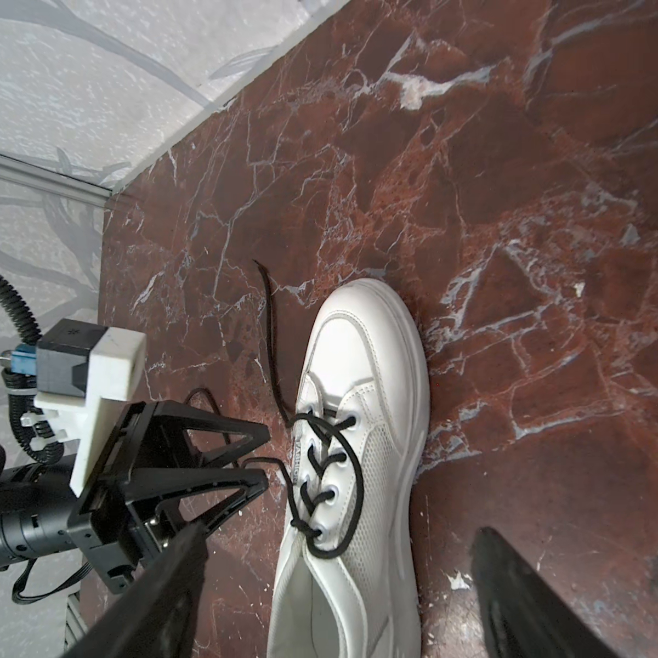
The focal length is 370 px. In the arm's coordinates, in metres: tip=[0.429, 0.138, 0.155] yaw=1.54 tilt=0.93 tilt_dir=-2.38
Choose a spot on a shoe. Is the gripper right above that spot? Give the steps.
Shoe: pixel (344, 585)
Spot straight below the gripper: (513, 458)
Gap right in the image ≈ -0.061 m
Gap up in the image ≈ -0.055 m
Image right, in the arm's axes = (cos(yaw), sin(yaw)) = (cos(1.54), sin(1.54)) = (0.031, 1.000)
Image up, in the arm's axes = (-sin(yaw), cos(yaw)) = (-1.000, 0.031)
Move = gap right × image right + gap up × image up = -0.061 × (0.031, 1.000) + (-0.055) × (-1.000, 0.031) = (0.053, -0.063) m
Goal = tip + move = (0.429, 0.138) + (0.053, -0.063) = (0.482, 0.075) m
Length of the move = √(0.053² + (-0.063)²) = 0.082 m
Lined up (within 0.02 m)? 0.082 ≥ 0.02, so no
